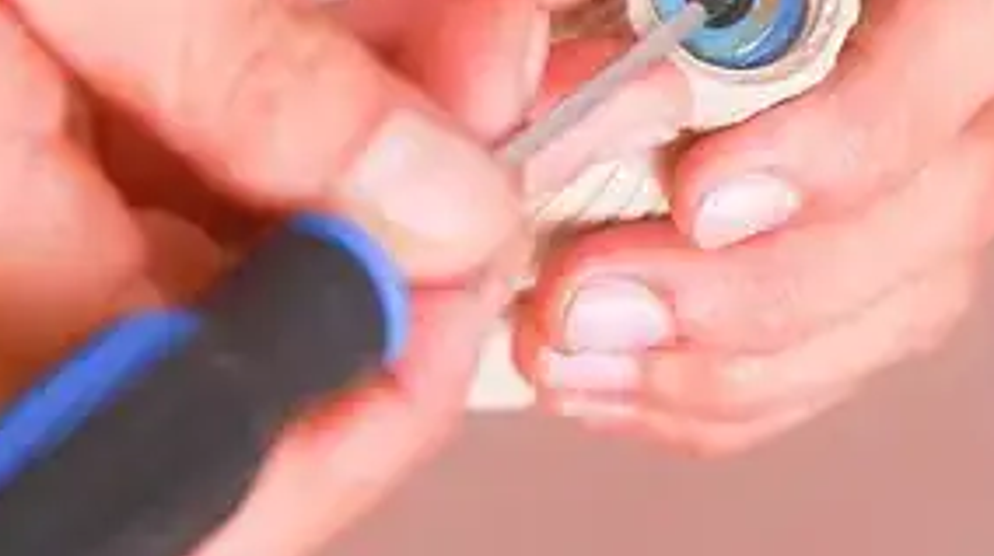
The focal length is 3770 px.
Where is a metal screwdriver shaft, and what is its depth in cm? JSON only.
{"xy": [600, 85], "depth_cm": 43.4}
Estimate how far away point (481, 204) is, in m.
0.402
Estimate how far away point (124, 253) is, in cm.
40.0
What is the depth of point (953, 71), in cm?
49.4
